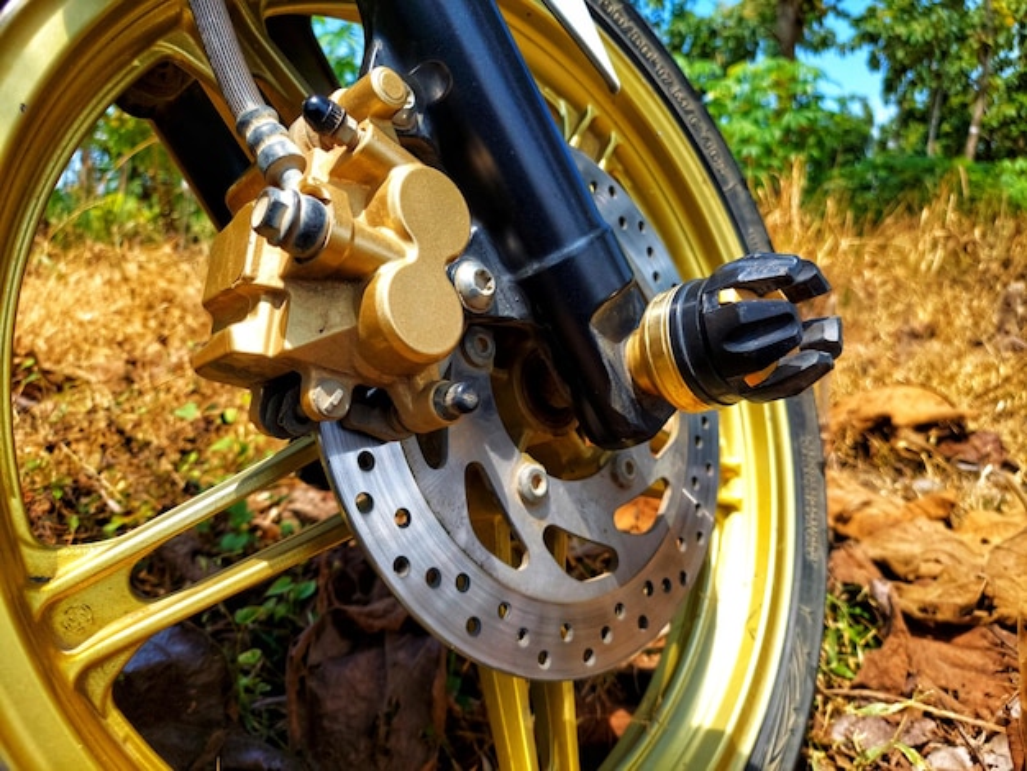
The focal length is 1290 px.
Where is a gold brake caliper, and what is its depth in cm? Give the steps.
Position in the image: (342, 268)
Opposite edges: (312, 419), (384, 68)
Size in pixels = √((384 - 312)² + (419 - 68)²) = 358 px
Physical size ≈ 14.4 cm
Depth = focal length × physical size / size in pixels = 1290 × 14.4 / 358 = 51.9 cm
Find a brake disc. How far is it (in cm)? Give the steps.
Position in the image: (542, 514)
Opposite edges: (419, 617), (675, 278)
Size in pixels = √((675 - 419)² + (617 - 278)²) = 425 px
Physical size ≈ 19.9 cm
Depth = focal length × physical size / size in pixels = 1290 × 19.9 / 425 = 60.4 cm
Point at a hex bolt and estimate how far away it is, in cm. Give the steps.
Position in the image: (292, 222)
Opposite edges: (255, 202), (327, 238)
Size in pixels = √((327 - 255)² + (238 - 202)²) = 80 px
Physical size ≈ 3.1 cm
Depth = focal length × physical size / size in pixels = 1290 × 3.1 / 80 = 50.0 cm
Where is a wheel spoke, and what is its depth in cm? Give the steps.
Position in the image: (107, 570)
Opposite edges: (45, 622), (340, 517)
Size in pixels = √((340 - 45)² + (622 - 517)²) = 313 px
Physical size ≈ 13.8 cm
Depth = focal length × physical size / size in pixels = 1290 × 13.8 / 313 = 56.9 cm
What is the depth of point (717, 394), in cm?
58.4
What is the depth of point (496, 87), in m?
0.59
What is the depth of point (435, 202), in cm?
52.8
